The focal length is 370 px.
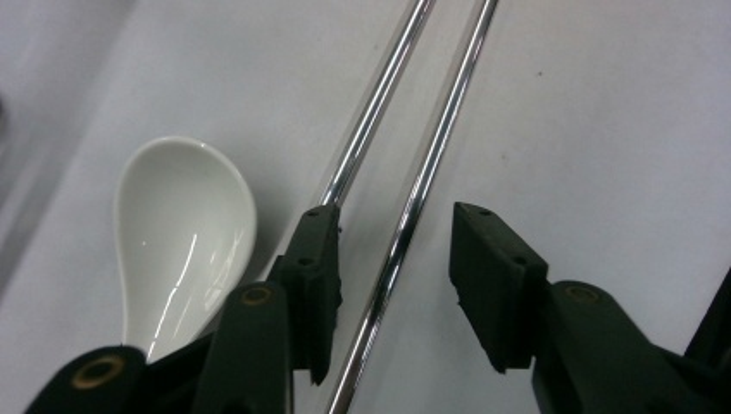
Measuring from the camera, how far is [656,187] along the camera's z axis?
4.93 inches

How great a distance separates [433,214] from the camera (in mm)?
124

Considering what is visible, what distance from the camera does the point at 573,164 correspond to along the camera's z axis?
12.5cm

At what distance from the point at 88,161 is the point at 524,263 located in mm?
134

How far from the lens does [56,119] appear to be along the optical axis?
122 millimetres

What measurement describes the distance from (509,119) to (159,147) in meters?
0.108

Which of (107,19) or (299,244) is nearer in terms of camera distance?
(299,244)

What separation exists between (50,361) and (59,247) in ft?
0.124

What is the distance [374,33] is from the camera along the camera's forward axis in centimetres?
12.4

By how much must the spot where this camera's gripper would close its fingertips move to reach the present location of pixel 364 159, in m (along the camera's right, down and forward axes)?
(-0.010, -0.022, 0.011)

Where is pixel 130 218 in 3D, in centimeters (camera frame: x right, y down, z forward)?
(-7.6, 0.4, 12.0)

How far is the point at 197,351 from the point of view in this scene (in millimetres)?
63

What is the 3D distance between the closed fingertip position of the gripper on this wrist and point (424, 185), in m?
0.020

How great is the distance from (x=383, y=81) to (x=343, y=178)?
0.114 ft

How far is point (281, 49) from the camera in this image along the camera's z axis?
0.123m

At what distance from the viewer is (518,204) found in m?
0.125

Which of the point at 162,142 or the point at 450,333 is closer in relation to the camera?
the point at 162,142

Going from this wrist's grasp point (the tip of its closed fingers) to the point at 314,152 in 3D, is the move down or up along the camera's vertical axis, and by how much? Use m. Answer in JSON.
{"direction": "up", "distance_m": 0.024}

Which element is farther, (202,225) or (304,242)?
(202,225)

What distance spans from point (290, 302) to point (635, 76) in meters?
0.134

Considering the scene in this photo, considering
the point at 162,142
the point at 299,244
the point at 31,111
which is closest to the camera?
the point at 299,244

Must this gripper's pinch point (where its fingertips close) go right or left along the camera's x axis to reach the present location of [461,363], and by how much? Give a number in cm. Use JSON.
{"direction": "right", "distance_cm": 2.2}

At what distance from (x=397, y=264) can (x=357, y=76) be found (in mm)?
64

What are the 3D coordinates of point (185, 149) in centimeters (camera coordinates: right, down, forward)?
(-4.9, -1.6, 10.1)

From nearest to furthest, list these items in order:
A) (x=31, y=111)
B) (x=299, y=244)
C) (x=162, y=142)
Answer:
1. (x=299, y=244)
2. (x=162, y=142)
3. (x=31, y=111)

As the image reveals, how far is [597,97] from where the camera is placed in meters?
0.125

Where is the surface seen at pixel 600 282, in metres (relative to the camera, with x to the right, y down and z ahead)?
(0.080, 0.026, 0.125)
